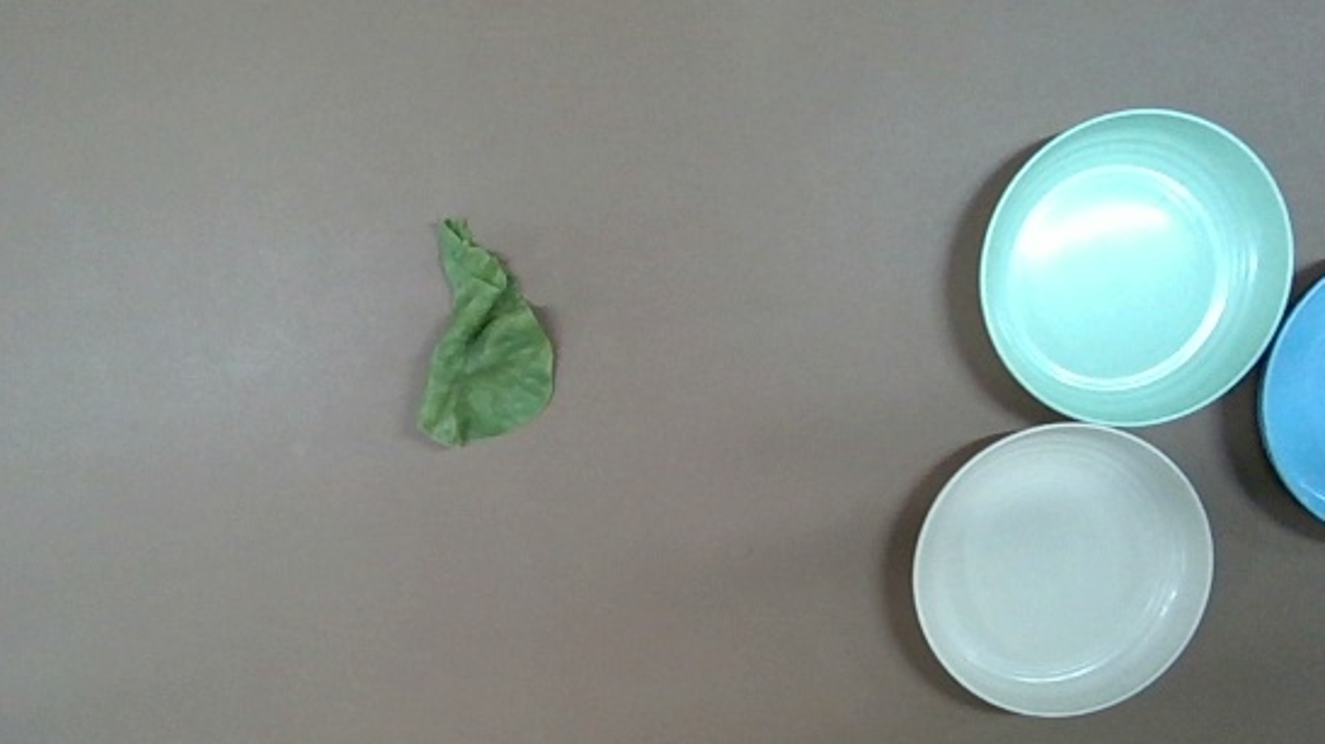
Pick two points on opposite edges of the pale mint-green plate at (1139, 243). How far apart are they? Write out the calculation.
True size ~ 19.8 cm
Opposite edges: (1137, 110), (1137, 425)
Apparent size = 425 - 110 = 315 px
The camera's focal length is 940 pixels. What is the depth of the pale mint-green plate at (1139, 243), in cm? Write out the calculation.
Distance from the camera = focal length * true size / apparent size = 940 * 19.8 / 315 = 59.1 cm
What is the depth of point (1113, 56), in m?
0.598
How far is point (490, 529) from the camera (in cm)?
63.9
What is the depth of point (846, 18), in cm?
59.7
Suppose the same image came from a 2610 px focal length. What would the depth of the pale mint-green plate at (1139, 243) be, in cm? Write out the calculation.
Distance from the camera = focal length * true size / apparent size = 2610 * 19.8 / 315 = 164.1 cm
